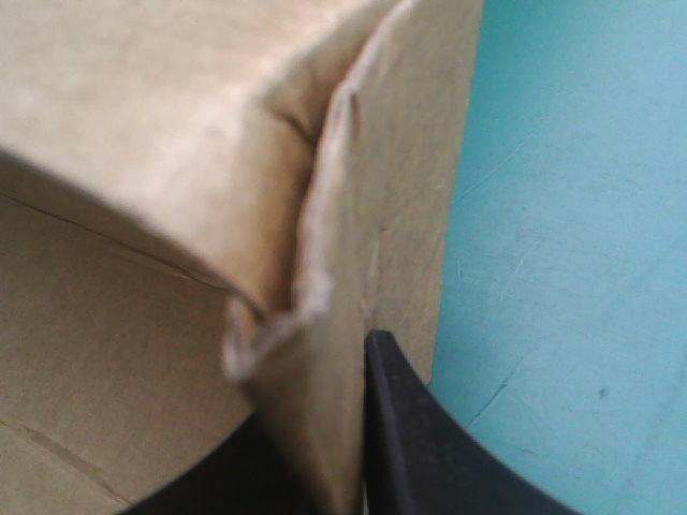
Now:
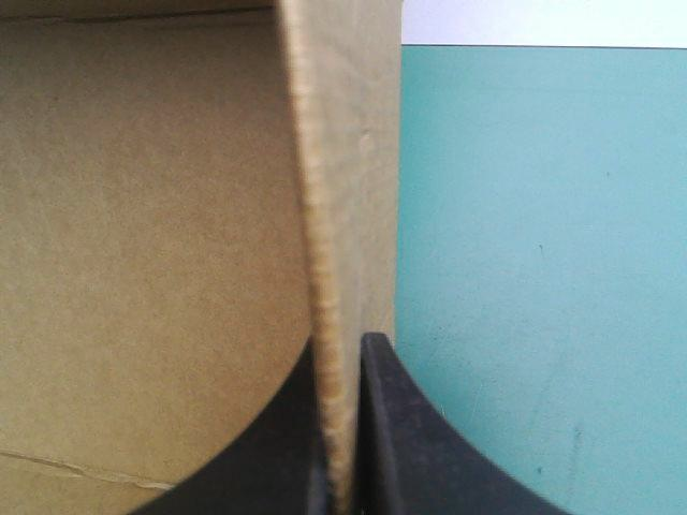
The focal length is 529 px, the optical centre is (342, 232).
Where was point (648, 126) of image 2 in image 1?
out of view
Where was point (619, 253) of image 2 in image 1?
out of view
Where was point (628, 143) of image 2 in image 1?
out of view
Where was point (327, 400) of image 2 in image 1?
moved
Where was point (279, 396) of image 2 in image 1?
on the gripper
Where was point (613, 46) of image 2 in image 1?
out of view
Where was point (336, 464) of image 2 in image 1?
moved
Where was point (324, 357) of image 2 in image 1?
moved
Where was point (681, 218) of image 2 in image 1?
out of view
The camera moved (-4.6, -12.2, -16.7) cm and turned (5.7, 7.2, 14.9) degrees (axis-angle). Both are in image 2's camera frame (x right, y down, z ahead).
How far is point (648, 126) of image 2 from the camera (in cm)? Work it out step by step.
Match in image 1: out of view, so can't triangulate
Depth ≈ 46.9 cm
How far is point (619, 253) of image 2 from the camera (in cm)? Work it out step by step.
Match in image 1: out of view, so can't triangulate
Depth ≈ 42.9 cm
